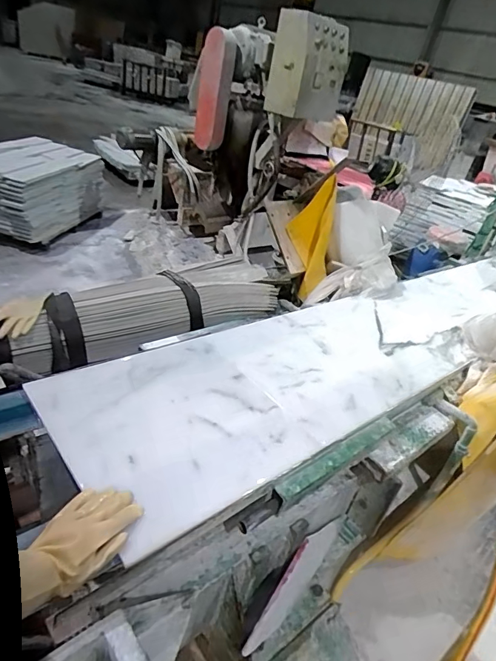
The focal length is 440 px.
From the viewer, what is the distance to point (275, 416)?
3.164 ft

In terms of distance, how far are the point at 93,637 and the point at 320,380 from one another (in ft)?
2.370

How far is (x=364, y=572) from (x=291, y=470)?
3.009ft

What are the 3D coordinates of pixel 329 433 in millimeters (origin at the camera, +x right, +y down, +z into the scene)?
(177, 223, 951)

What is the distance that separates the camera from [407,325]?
147.9cm

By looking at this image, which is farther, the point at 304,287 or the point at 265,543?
the point at 304,287

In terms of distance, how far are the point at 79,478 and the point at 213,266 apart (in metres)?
0.982

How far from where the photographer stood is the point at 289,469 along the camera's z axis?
843 mm

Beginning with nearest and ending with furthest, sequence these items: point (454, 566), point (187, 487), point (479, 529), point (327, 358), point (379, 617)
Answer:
point (187, 487), point (327, 358), point (379, 617), point (454, 566), point (479, 529)

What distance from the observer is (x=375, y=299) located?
160.1cm

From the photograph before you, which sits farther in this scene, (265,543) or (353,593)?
(353,593)

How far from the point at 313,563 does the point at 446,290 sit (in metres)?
1.294

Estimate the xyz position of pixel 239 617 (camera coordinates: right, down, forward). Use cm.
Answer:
(-1.6, 56.1, 85.8)

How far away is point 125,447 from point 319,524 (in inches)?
20.48

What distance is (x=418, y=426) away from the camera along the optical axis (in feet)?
3.719

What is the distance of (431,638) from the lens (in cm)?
135.7

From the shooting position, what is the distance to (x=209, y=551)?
2.750 feet

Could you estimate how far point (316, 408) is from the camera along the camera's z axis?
3.323ft

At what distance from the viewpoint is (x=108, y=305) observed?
1309mm

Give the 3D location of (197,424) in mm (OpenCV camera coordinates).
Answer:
(-103, 191, 891)

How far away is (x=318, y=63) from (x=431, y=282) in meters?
1.472

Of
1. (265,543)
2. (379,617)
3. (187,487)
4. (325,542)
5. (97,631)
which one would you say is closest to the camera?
(97,631)
